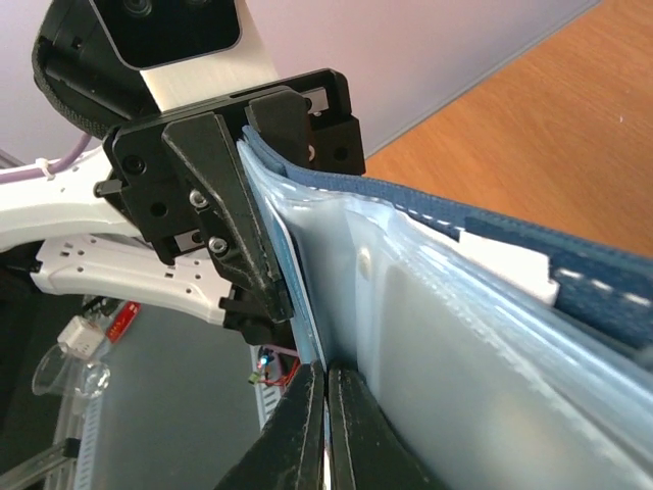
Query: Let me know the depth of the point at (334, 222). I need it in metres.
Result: 0.08
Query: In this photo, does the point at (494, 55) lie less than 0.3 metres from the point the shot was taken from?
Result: Nope.
